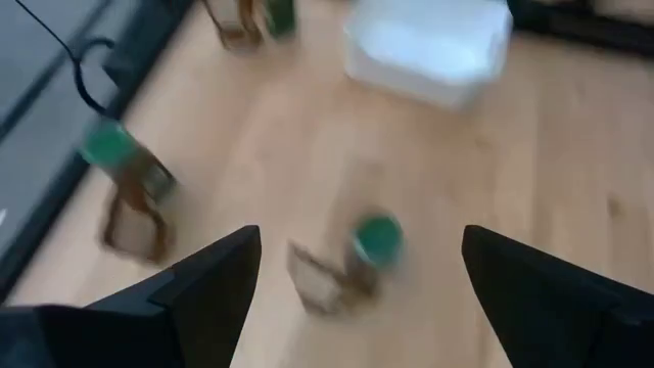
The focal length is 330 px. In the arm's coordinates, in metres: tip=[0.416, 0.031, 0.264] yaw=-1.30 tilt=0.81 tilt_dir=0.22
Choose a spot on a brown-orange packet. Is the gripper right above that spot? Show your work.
Brown-orange packet: pixel (314, 283)
Going straight down, the gripper lands at: (328, 317)
Gap right in the picture ≈ -0.015 m
Gap up in the picture ≈ 0.021 m
Picture right, in the arm's axes = (cos(yaw), sin(yaw)) = (cos(-1.30), sin(-1.30)) = (0.267, -0.964)
Picture up, in the arm's axes = (-sin(yaw), cos(yaw)) = (0.964, 0.267)
Move = gap right · picture right + gap up · picture up = -0.015 · (0.267, -0.964) + 0.021 · (0.964, 0.267) = (0.016, 0.020) m
Target = tip + move = (0.416, 0.031) + (0.016, 0.020) = (0.432, 0.051) m
Distance to move = √(0.016² + 0.020²) = 0.026 m
Lined up (within 0.02 m)? 0.026 ≥ 0.02, so no
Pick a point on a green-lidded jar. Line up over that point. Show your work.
Green-lidded jar: pixel (378, 237)
Going straight down, the gripper lands at: (328, 317)
Gap right in the picture ≈ 0.038 m
Gap up in the picture ≈ 0.053 m
Picture right, in the arm's axes = (cos(yaw), sin(yaw)) = (cos(-1.30), sin(-1.30)) = (0.267, -0.964)
Picture up, in the arm's axes = (-sin(yaw), cos(yaw)) = (0.964, 0.267)
Move = gap right · picture right + gap up · picture up = 0.038 · (0.267, -0.964) + 0.053 · (0.964, 0.267) = (0.061, -0.022) m
Target = tip + move = (0.416, 0.031) + (0.061, -0.022) = (0.477, 0.009) m
Distance to move = √(0.061² + (-0.022)²) = 0.065 m
Lined up before moving (within 0.02 m)? 0.065 ≥ 0.02, so no
